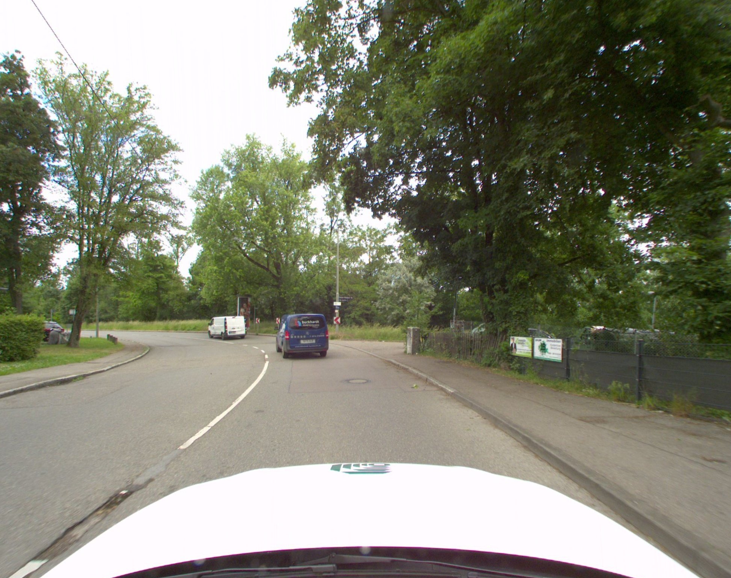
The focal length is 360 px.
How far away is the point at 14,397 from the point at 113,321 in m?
64.7

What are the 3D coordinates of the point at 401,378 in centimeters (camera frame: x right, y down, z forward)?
(90, 224, 913)

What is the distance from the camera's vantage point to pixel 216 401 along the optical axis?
6842mm

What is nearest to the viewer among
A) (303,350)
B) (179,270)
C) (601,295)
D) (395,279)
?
(601,295)

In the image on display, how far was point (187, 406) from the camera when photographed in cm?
647

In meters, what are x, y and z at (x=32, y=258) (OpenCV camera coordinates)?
(-17.57, -1.54, 18.97)

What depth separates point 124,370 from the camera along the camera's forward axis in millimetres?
12833

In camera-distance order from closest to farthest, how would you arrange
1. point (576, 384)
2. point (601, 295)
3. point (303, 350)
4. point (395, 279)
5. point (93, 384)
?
point (576, 384) < point (93, 384) < point (601, 295) < point (303, 350) < point (395, 279)

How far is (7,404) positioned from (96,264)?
15.8m

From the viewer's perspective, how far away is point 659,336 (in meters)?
10.8

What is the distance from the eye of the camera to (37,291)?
19203 millimetres

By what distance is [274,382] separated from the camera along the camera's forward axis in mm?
8844

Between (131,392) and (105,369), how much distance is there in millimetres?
6451

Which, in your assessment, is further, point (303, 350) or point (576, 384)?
point (303, 350)

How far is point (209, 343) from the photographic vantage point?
1066 inches

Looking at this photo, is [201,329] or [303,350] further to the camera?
[201,329]

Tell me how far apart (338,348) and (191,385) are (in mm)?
10165

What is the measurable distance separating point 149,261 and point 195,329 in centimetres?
2025

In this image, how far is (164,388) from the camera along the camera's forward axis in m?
8.65

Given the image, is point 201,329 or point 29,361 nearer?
point 29,361

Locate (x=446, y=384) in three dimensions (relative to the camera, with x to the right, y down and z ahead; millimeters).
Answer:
(1685, 1988, 7594)

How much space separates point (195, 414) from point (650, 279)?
8.42 metres

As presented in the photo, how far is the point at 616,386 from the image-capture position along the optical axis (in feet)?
20.9
